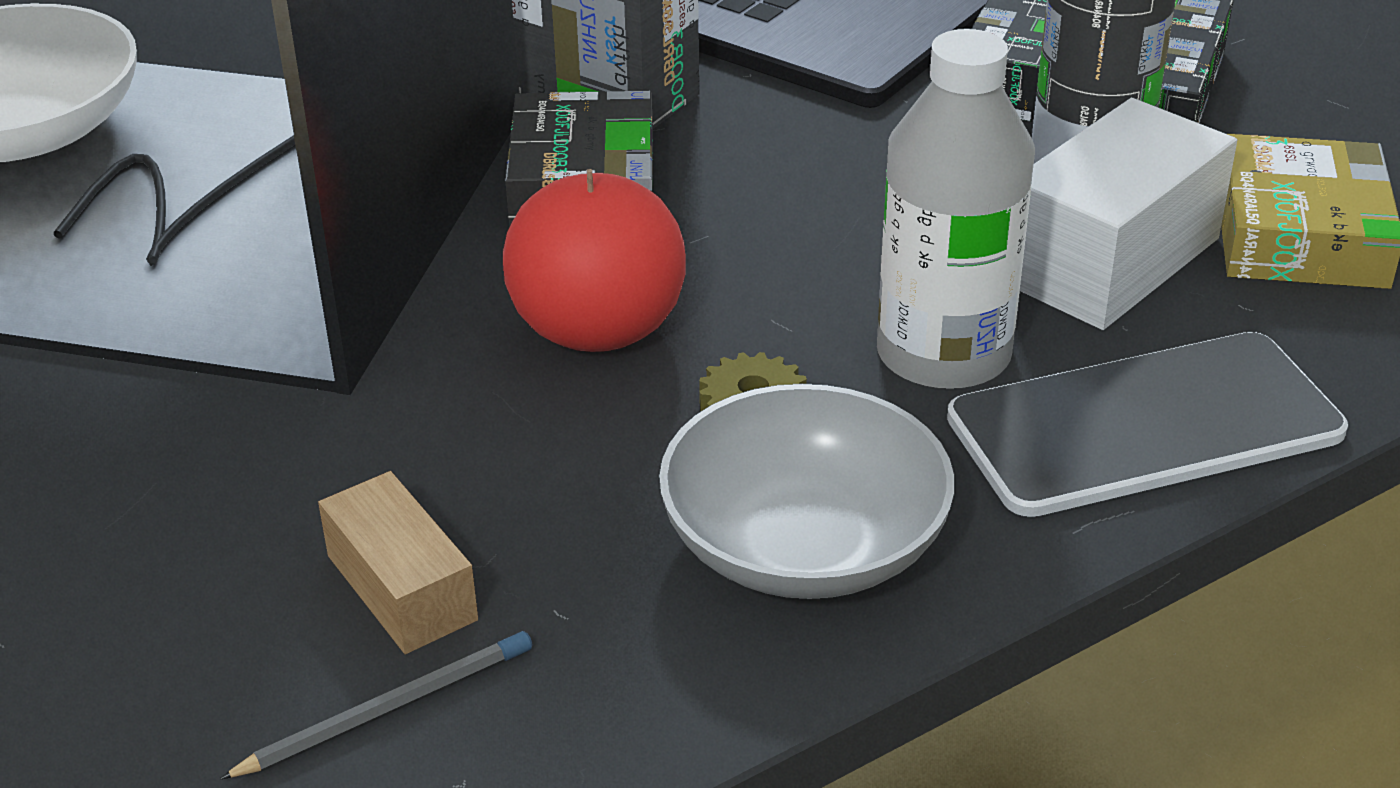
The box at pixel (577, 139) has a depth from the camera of 0.94 metres.
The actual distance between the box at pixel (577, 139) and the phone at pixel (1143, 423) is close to 0.32 metres.
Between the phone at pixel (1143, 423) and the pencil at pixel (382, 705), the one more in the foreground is the pencil.
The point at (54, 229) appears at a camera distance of 0.93 metres.
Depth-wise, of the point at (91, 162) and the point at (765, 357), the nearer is the point at (765, 357).
